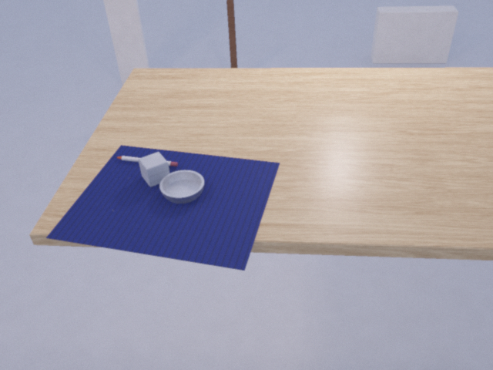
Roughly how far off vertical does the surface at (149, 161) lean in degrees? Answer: 90°
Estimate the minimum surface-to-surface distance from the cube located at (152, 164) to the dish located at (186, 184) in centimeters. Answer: 0.7 cm
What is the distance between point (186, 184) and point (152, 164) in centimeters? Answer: 7.4 cm
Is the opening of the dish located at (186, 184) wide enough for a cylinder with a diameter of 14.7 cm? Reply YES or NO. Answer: NO
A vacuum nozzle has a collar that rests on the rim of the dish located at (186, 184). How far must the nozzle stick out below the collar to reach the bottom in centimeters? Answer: 1.6 cm
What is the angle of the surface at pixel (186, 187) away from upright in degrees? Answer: 90°
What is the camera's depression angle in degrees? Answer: 38°
